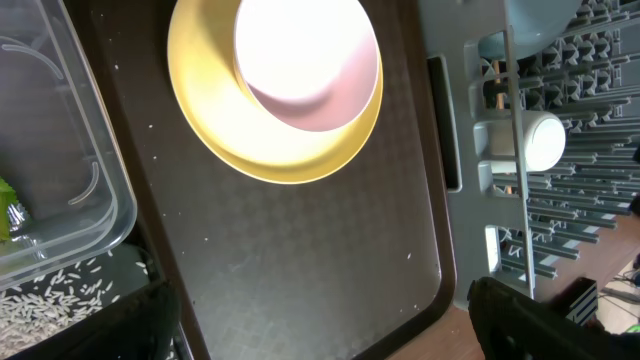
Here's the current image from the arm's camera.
| forward fingertip travel left to the bowl at pixel (305, 45) | 24 cm |
| the bowl at pixel (305, 45) in-plane fingertip correction | 1 cm left, 5 cm up |
| left/right shift for the plate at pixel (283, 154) | 3 cm left |
| remaining fingertip advance to the plate | 19 cm |
